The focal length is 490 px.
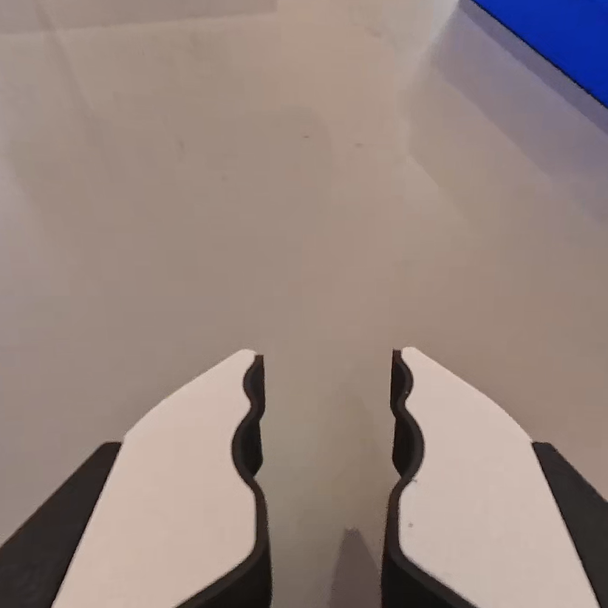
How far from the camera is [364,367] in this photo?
21.7cm

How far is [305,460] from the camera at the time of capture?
184 mm

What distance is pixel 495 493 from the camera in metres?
0.075

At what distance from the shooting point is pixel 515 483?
7.7 centimetres

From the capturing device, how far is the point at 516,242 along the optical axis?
291 millimetres

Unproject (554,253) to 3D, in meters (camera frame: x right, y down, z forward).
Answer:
(0.148, -0.026, 0.288)

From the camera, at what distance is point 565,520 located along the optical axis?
0.227ft

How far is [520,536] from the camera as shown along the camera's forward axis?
67mm

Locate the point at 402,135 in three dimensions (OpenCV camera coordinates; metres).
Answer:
(0.067, -0.106, 0.348)

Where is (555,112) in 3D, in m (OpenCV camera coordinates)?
(0.196, -0.141, 0.400)

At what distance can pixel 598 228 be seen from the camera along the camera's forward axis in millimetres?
310

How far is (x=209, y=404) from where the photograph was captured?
102mm
